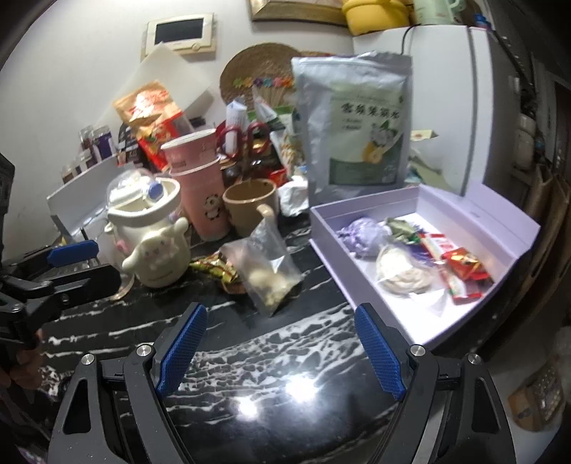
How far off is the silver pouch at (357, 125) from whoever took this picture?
27.4 centimeters

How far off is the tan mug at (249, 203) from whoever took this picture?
30.4 centimeters

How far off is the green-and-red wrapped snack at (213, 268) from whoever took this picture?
25.0 centimeters

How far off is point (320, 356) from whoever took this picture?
19.4 centimeters

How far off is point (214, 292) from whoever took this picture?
27.6 centimeters

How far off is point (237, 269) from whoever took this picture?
21.5 centimeters

